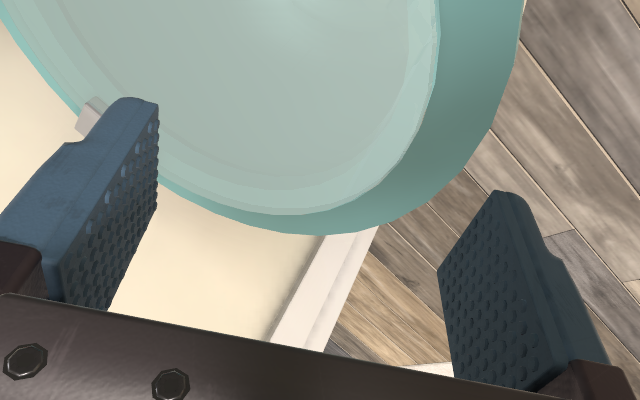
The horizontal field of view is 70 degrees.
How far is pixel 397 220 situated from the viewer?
1229 mm

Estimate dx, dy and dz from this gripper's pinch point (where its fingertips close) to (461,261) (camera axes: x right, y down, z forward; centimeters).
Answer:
(4.2, 1.9, 0.2)

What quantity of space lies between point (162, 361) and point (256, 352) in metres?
0.013

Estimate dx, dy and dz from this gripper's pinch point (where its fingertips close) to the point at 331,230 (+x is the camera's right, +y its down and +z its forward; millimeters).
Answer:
(9, 23, 205)

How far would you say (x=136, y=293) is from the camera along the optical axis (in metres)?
0.420

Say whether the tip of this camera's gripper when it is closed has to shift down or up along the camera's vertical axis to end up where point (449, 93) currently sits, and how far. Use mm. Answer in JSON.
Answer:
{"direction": "up", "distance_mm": 52}

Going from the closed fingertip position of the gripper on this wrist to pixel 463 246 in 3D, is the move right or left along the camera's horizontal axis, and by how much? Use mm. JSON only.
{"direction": "right", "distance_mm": 43}

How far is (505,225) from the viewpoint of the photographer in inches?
4.52

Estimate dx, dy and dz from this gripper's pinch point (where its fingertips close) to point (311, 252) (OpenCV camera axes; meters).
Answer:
(-0.010, 0.065, 0.424)

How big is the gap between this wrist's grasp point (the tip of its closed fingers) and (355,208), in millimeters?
179

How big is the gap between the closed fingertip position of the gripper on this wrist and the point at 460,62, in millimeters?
119

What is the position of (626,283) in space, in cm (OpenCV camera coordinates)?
(71.5, 19.5, 106.0)

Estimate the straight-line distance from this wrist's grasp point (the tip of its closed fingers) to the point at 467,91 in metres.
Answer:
0.123

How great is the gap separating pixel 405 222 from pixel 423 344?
626 mm

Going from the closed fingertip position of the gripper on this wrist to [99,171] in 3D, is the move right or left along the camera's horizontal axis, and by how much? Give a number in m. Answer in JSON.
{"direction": "left", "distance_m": 0.043}

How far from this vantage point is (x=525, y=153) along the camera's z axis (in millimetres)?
932

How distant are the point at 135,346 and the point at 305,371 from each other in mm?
23

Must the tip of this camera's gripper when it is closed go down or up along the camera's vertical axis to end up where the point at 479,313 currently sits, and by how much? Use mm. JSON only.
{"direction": "down", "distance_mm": 30}

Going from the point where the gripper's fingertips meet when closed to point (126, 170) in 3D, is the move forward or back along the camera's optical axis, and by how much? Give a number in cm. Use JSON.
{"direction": "back", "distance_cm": 3.5}

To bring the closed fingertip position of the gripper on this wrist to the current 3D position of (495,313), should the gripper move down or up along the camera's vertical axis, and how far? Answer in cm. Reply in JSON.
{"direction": "down", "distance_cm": 2.8}
